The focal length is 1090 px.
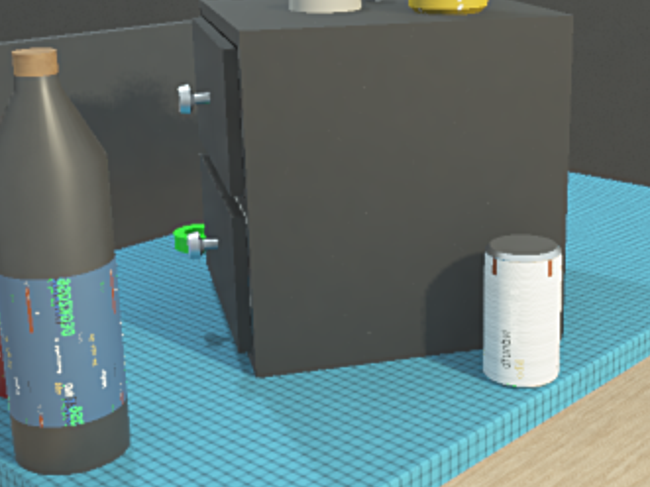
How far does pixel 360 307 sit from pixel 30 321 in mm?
306

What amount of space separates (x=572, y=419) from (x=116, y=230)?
1.62 metres

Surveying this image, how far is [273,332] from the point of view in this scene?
97.2 cm

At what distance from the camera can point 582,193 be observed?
1522 mm

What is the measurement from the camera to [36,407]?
819 mm

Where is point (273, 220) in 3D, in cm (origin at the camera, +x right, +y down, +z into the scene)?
(-4.4, -2.0, 94.1)

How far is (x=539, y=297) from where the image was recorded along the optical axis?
91.1 cm

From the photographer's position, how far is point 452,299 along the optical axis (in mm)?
1001

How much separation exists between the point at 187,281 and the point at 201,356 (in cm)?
20.9

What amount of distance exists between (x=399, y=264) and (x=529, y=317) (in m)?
0.13

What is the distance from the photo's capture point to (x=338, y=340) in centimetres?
98.8

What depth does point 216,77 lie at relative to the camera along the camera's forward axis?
96.7 cm

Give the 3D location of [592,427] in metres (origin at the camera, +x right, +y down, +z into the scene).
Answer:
(0.671, 0.462, 2.726)

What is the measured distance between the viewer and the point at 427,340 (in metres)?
1.01

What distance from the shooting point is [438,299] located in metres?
1.00

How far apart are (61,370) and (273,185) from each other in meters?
0.24

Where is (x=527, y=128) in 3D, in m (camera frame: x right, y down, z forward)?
(0.182, -0.103, 0.966)

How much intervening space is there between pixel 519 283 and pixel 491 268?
28 mm
